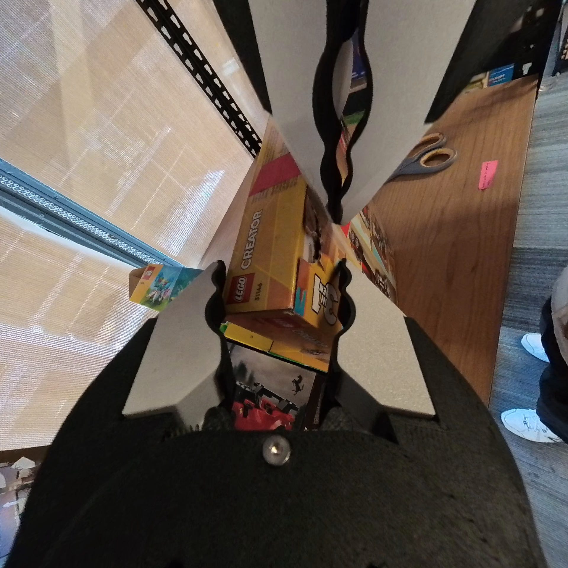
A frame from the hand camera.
Between the point at (17, 515) and the point at (293, 498), the one that lies farther from the camera is the point at (17, 515).
In terms of distance to the camera, between the point at (453, 231) and the point at (246, 54) the larger belongs to the point at (453, 231).
When the point at (261, 82) and the point at (246, 192) are compared by distance to the camera, the closer is the point at (261, 82).
Taking depth into account, the point at (261, 82) and the point at (246, 192) are 619 mm apart.
The point at (398, 349) sits 77 mm from the camera.
The Euclidean distance from the point at (246, 54) to the point at (453, 231) measures 351 mm.
